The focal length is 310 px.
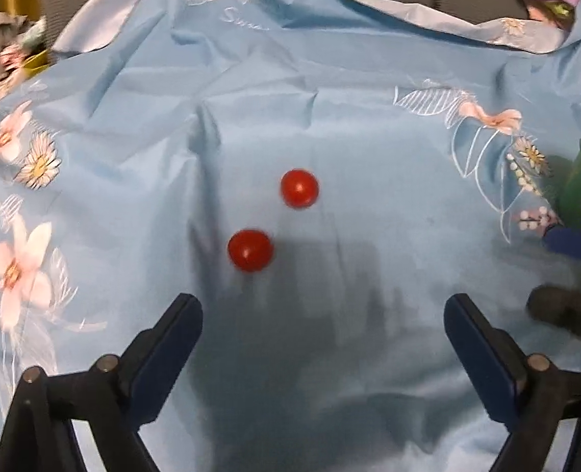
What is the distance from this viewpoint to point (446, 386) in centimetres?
15.1

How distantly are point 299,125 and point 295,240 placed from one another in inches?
4.64

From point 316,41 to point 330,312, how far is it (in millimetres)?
395

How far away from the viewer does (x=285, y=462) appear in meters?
0.13

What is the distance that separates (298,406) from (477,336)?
0.345 ft

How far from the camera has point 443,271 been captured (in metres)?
0.20

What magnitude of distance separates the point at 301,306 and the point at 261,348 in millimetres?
35

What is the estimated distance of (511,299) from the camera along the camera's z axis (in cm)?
18.5

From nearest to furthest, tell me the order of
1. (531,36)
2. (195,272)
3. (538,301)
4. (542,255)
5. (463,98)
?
(538,301) < (195,272) < (542,255) < (463,98) < (531,36)

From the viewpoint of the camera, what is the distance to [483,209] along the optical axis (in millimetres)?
236

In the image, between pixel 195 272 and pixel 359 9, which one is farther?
pixel 359 9

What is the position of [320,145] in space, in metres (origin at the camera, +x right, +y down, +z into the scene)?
(0.025, -0.080, 0.266)

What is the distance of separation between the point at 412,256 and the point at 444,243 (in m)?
0.03

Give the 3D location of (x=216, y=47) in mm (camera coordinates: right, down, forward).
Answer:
(-100, -233, 336)

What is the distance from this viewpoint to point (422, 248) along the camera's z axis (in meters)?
0.21

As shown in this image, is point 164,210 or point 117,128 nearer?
point 164,210

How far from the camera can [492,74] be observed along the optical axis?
1.322ft

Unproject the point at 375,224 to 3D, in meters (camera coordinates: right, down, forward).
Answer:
(0.062, -0.008, 0.222)

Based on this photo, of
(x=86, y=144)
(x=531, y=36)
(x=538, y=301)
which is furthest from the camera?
(x=531, y=36)

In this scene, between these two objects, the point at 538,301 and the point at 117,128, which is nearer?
the point at 538,301

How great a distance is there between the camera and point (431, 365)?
0.16 meters

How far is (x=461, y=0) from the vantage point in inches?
16.89
